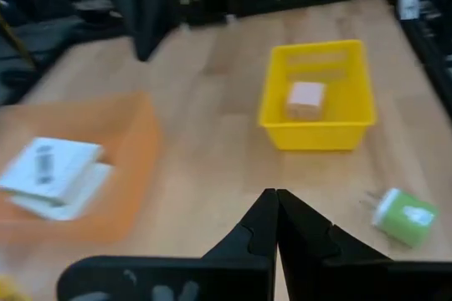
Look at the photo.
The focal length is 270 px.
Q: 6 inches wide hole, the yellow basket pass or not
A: Yes
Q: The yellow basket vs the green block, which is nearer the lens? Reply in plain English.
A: Looks like the green block.
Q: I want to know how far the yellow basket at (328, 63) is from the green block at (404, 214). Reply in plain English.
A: 9.0 inches
